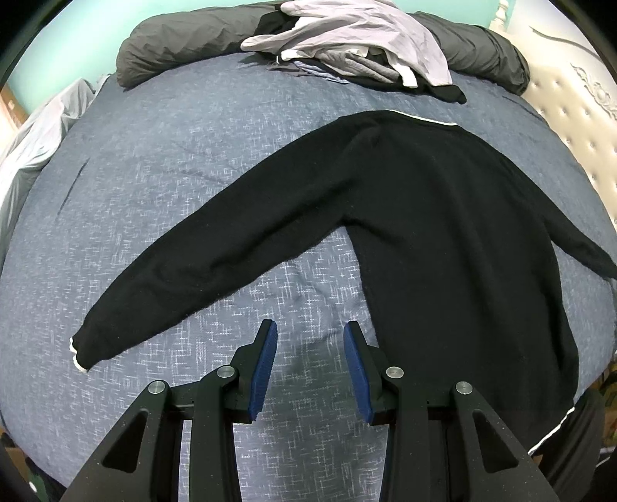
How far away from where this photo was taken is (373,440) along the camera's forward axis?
183 mm

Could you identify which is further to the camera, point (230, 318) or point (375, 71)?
point (375, 71)

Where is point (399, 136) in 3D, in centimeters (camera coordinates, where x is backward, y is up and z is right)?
(-34.4, 21.3, 15.5)

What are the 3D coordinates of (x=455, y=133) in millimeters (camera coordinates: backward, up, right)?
(-374, 271, 310)

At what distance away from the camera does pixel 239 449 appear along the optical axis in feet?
0.577

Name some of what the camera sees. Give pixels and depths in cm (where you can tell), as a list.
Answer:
- blue bedspread [193,161]: 32.8 cm
- dark grey rolled duvet [185,50]
- cream tufted headboard [570,116]
- grey sheet [34,143]
- white-edged cuff [78,352]
- black long-sleeved sweater [456,231]: 26.0 cm

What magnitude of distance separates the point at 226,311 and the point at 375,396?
0.202 metres

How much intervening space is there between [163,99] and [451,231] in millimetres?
729

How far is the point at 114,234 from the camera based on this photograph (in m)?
0.268

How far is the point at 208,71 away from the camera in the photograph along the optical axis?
504 mm

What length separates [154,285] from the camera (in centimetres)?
22.3

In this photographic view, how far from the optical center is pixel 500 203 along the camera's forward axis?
0.300 metres

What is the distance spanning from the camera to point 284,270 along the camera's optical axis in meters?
0.261

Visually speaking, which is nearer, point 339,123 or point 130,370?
point 130,370

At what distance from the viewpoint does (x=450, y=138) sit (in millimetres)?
363

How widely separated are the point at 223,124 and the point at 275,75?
253 millimetres

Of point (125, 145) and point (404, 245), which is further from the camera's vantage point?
point (125, 145)

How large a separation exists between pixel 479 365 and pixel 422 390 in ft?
0.730
